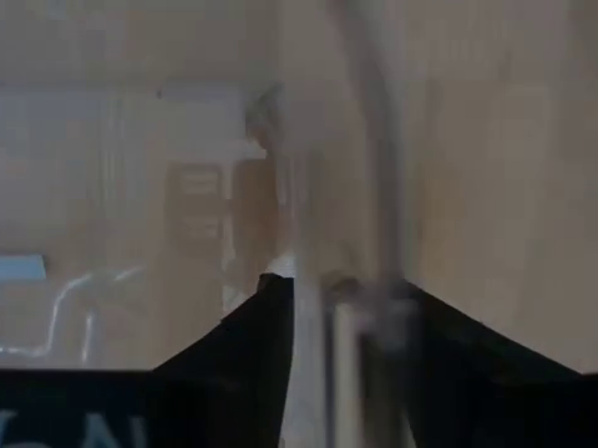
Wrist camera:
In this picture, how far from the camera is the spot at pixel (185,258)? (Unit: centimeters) Close to 14.6 centimeters.
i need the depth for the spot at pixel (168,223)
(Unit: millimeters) It's 143 millimeters away.
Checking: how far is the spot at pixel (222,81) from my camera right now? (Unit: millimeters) Close to 131 millimeters.
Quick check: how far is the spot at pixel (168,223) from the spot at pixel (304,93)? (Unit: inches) Roughly 2.5 inches in a straight line.
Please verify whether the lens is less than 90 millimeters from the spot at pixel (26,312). Nope.
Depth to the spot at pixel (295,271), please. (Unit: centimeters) Depth: 14.5 centimeters.
